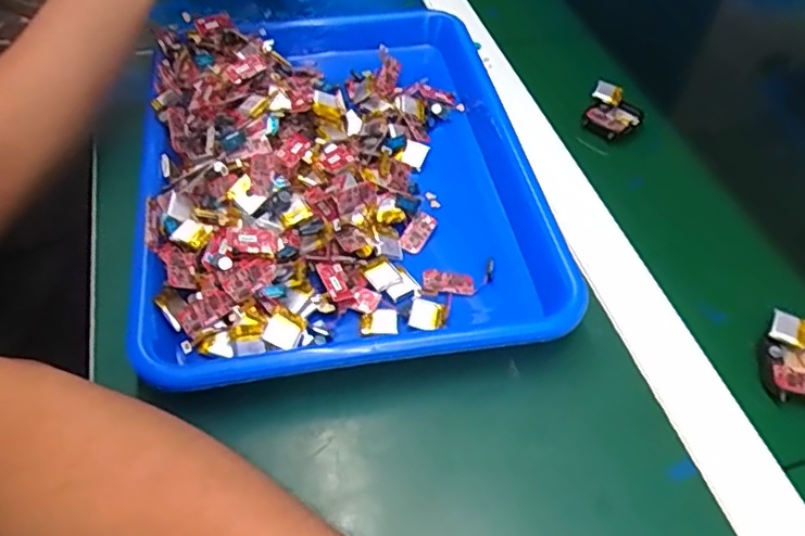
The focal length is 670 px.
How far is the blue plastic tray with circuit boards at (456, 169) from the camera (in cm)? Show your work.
Edges: (130, 287), (586, 287)
Physical size ≈ 30.6 cm
Size in the image = 586 - 130 = 456 px
Depth = focal length * physical size / size in the image = 670 * 30.6 / 456 = 45.0 cm
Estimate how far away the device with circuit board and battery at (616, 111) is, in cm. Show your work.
Edges: (591, 94), (643, 121)
Physical size ≈ 4.7 cm
Size in the image = sqrt((643 - 591)^2 + (121 - 94)^2) = 59 px
Depth = focal length * physical size / size in the image = 670 * 4.7 / 59 = 53.4 cm
